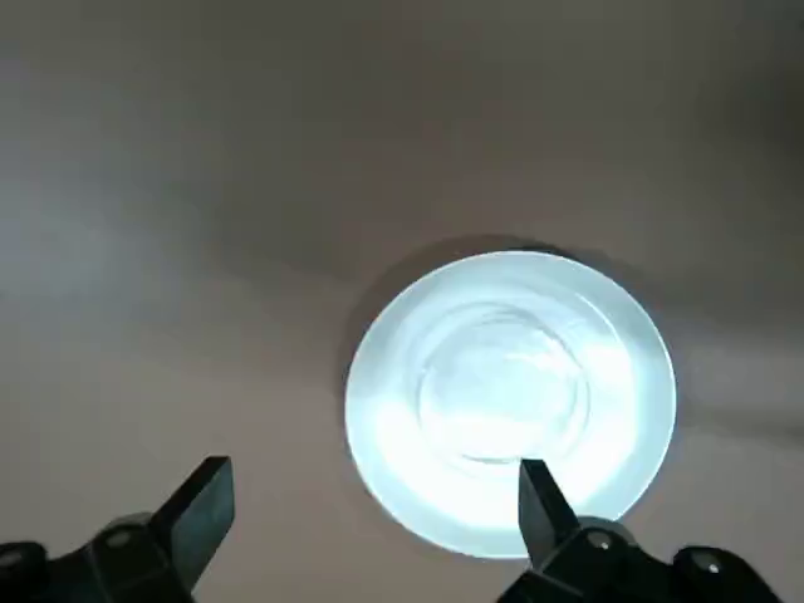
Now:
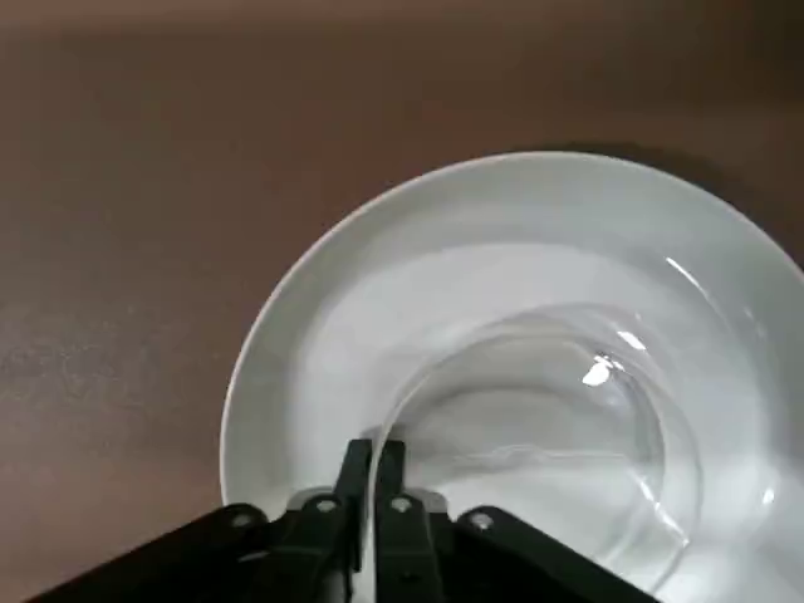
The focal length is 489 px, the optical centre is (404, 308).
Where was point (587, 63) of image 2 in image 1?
[586, 207]
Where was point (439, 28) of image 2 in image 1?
[512, 170]
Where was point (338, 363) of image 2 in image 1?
[413, 337]
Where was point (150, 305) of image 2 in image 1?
[314, 282]
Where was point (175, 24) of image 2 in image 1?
[369, 133]
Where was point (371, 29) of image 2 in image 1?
[476, 162]
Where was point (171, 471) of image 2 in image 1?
[301, 376]
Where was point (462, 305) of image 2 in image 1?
[489, 321]
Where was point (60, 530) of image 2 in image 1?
[228, 396]
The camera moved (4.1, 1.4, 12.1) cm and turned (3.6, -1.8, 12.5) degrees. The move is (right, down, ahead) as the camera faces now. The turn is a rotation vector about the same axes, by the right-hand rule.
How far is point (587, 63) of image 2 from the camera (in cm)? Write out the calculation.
In image 1: (586, 207)
Lens distortion: small
Without the rotation = (586, 207) rotated by (-3.6, 1.8, -12.5) degrees = (578, 199)
Shift in y = 199 - 63 = 136 px
Pixels from centre = 199 - 308 = -109 px
Depth = (focal length * move down - pixels from centre * move ahead) / shift = (489 * 1.4 - (-109) * 12.1) / 136 = (684.6 - (-1318.9)) / 136 = 2003.5 / 136 = 14.7 cm
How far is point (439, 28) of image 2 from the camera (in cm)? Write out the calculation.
In image 1: (512, 170)
Lens distortion: small
Without the rotation = (512, 170) rotated by (-3.6, 1.8, -12.5) degrees = (497, 180)
Shift in y = 180 - 28 = 152 px
Pixels from centre = 180 - 308 = -128 px
Depth = (focal length * move down - pixels from centre * move ahead) / shift = (489 * 1.4 - (-128) * 12.1) / 152 = (684.6 - (-1548.8)) / 152 = 2233.4 / 152 = 14.7 cm
